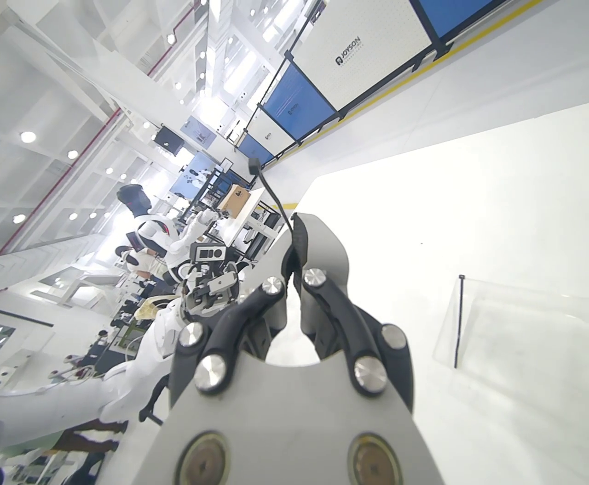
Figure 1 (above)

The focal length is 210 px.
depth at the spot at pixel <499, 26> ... 154.6 cm
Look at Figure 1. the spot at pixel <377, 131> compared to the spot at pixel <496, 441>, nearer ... the spot at pixel <496, 441>
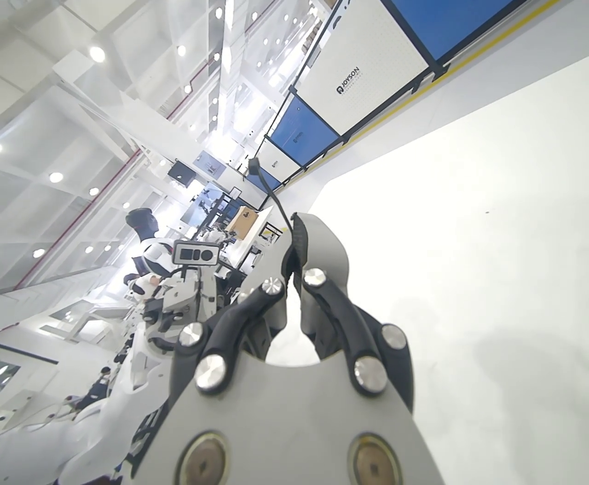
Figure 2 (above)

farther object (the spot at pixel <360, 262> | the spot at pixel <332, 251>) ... the spot at pixel <360, 262>
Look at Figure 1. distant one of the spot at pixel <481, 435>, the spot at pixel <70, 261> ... the spot at pixel <70, 261>
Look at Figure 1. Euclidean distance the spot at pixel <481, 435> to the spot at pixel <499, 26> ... 255.0 cm
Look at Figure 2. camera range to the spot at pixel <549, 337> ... 15.2 cm
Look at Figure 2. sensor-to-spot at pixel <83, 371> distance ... 363.2 cm
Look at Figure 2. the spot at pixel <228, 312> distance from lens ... 7.6 cm
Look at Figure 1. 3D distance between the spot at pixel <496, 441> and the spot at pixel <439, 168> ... 37.2 cm
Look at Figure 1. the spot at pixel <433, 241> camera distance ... 31.4 cm
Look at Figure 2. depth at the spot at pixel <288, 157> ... 421.9 cm
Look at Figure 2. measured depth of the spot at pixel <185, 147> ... 388.8 cm
